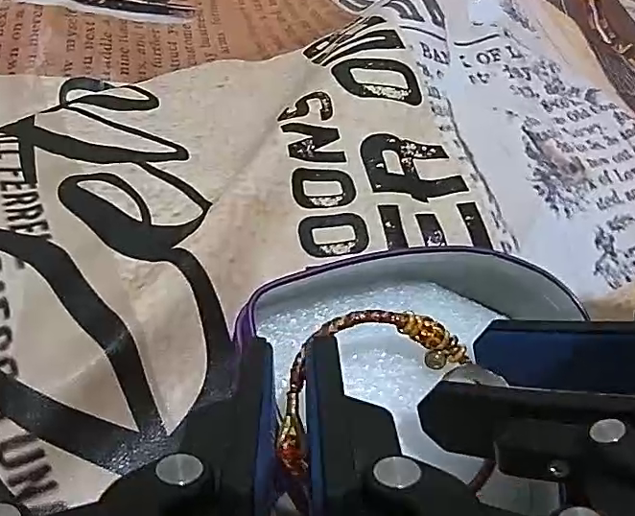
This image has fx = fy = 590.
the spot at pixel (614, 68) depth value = 37 centimeters
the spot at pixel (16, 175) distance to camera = 19 centimeters
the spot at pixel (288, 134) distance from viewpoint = 21 centimeters
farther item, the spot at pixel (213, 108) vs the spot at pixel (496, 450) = The spot at pixel (213, 108)
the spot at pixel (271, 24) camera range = 37 centimeters
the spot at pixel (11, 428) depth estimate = 13 centimeters
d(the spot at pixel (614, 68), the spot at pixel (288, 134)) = 29 centimeters
